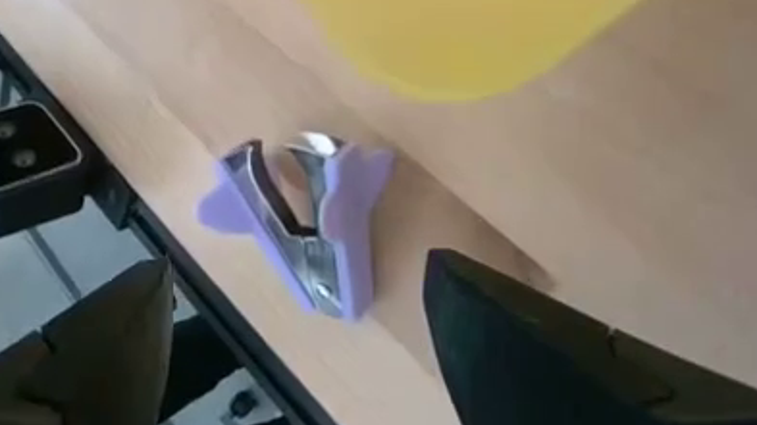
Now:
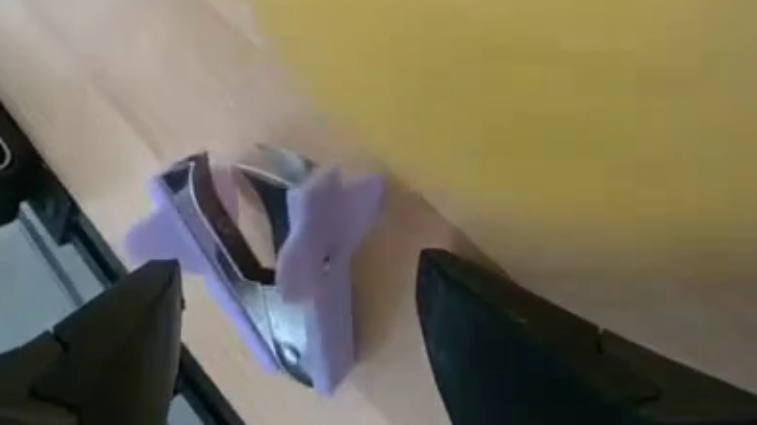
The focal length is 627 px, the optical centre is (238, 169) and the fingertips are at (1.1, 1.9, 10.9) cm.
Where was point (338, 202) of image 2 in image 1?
[359, 171]
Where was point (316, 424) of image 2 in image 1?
[345, 353]
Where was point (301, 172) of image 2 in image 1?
[333, 148]
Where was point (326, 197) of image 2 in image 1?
[351, 166]
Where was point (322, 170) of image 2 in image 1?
[348, 146]
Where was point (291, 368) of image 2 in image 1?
[325, 305]
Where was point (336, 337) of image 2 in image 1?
[359, 278]
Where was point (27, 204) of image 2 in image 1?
[90, 197]
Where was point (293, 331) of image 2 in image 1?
[327, 274]
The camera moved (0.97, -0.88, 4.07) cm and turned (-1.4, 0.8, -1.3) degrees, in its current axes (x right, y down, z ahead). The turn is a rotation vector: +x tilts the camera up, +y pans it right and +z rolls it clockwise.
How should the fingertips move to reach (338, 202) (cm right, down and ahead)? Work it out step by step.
In image 1: (359, 171)
Lens distortion: small
With the camera's turn undone = (359, 171) rotated by (1.4, -0.8, 1.3) degrees = (350, 158)
Disparity in y = 158 − 202 = -44 px
Pixels from centre = 158 − 169 = -11 px
Depth = (focal length × move down − pixels from centre × move ahead) ÷ disparity = (627 × (-0.88) − (-11) × 4.07) ÷ (-44) = (-551.76 − (-44.77)) ÷ (-44) = -506.99 ÷ (-44) = 11.5 cm
Right of the camera = (x − centre x) × depth ÷ focal length = (338 − 238) × 11.5 ÷ 627 = 1.8 cm
Down from the camera = (y − centre y) × depth ÷ focal length = (202 − 169) × 11.5 ÷ 627 = 0.6 cm
From the fingertips = (right, down, depth) − fingertips = (1.8, 0.6, 11.5) − (1.1, 1.9, 10.9) = (0.7, -1.3, 0.6) cm
Would closing now pinch that exact spot? maybe
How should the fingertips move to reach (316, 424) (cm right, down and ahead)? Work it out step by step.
In image 1: (345, 353)
Lens distortion: small
With the camera's turn undone = (345, 353) rotated by (1.4, -0.8, 1.3) degrees = (331, 338)
Disparity in y = 338 − 424 = -86 px
Pixels from centre = 338 − 169 = 169 px
Depth = (focal length × move down − pixels from centre × move ahead) ÷ disparity = (627 × (-0.88) − 169 × 4.07) ÷ (-86) = (-551.76 − 687.83) ÷ (-86) = -1239.59 ÷ (-86) = 14.4 cm
Right of the camera = (x − centre x) × depth ÷ focal length = (316 − 238) × 14.4 ÷ 627 = 1.8 cm
Down from the camera = (y − centre y) × depth ÷ focal length = (424 − 169) × 14.4 ÷ 627 = 5.9 cm
From the fingertips = (right, down, depth) − fingertips = (1.8, 5.9, 14.4) − (1.1, 1.9, 10.9) = (0.7, 4.0, 3.5) cm
Would closing now pinch that exact spot? no
